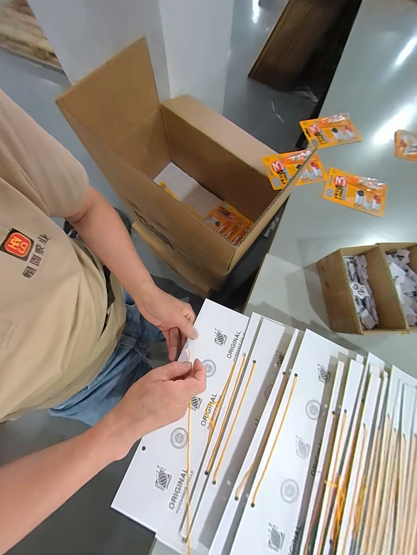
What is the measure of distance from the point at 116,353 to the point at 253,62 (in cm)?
155.6

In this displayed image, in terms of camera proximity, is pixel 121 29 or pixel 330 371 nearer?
pixel 330 371

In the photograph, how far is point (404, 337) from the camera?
38.0cm

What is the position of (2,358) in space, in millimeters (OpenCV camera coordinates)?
(-233, 92, 204)

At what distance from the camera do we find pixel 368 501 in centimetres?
25.1

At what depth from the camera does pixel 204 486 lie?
0.267 metres

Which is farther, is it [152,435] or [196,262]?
[196,262]

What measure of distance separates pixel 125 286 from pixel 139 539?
1379 millimetres

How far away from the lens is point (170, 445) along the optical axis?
11.19 inches

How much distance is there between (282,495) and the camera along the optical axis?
0.253 meters

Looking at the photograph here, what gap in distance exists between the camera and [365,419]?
0.275 metres

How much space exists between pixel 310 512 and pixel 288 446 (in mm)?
76

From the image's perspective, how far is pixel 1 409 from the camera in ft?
0.731

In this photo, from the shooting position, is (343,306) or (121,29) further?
(121,29)

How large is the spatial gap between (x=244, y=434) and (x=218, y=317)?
18.5cm

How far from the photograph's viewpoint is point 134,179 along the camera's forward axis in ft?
1.285

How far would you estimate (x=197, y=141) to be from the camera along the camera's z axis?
0.558 meters

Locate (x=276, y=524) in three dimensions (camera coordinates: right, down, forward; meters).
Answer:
(0.092, 0.336, 0.245)

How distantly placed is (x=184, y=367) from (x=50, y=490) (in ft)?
0.618

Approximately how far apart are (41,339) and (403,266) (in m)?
0.652

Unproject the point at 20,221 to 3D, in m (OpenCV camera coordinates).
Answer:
(-0.198, -0.059, 0.190)

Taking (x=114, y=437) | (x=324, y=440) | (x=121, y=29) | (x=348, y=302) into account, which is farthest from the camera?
(x=121, y=29)

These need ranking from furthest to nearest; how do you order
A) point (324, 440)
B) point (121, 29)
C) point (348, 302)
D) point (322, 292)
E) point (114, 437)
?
point (121, 29) → point (322, 292) → point (348, 302) → point (324, 440) → point (114, 437)
